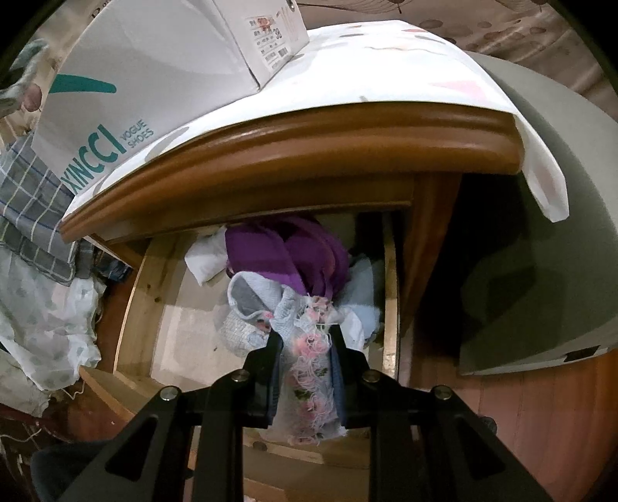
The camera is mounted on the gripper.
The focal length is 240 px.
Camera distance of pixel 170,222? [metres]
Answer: It's roughly 0.192 m from the lens.
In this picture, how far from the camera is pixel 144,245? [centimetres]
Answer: That's 33.2 cm.
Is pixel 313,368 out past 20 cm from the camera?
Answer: no
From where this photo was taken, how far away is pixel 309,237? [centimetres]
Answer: It's roughly 19.9 cm from the lens.
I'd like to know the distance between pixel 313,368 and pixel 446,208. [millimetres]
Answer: 128 mm or so.
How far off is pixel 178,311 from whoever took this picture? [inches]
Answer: About 13.3 in.
